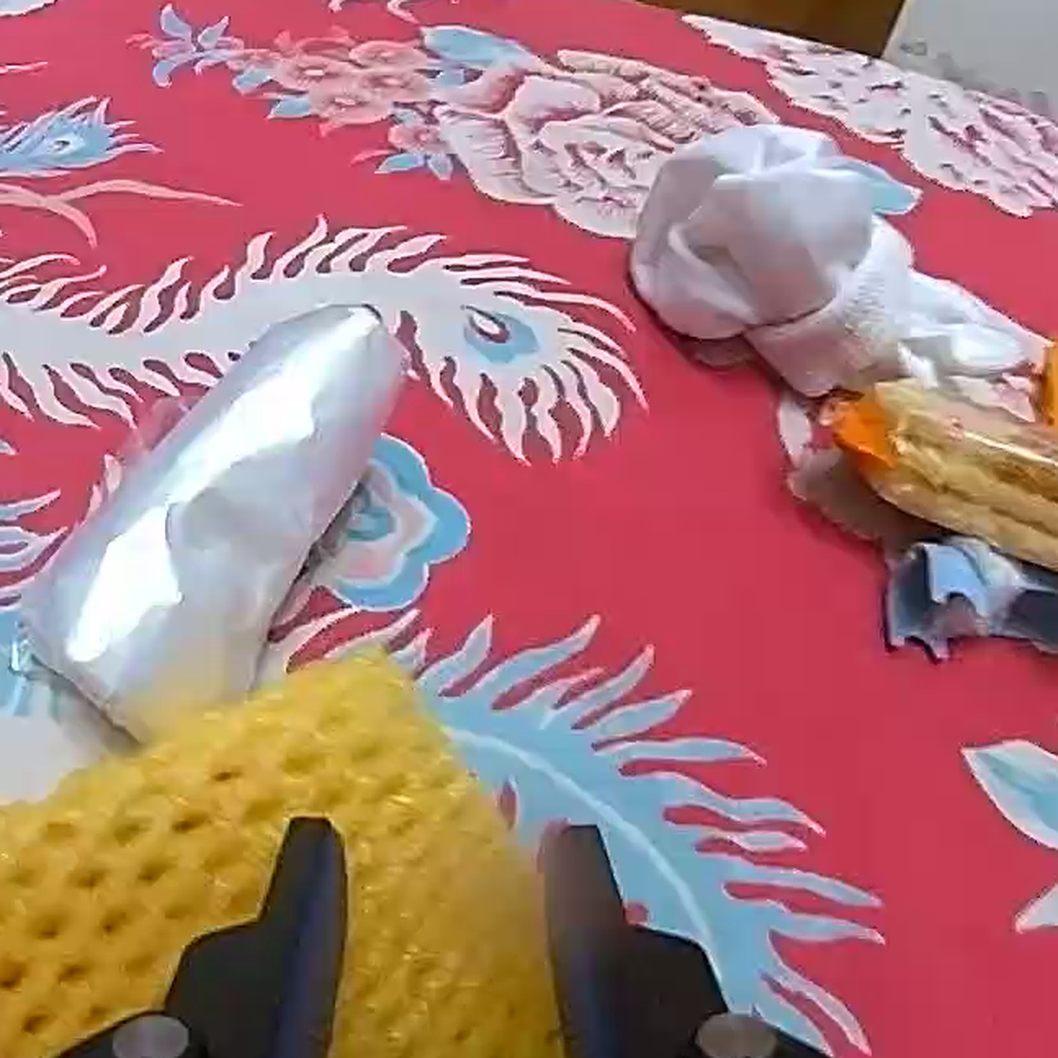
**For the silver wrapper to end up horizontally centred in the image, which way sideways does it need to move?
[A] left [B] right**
[B] right

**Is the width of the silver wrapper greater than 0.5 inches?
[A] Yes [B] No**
[A] Yes

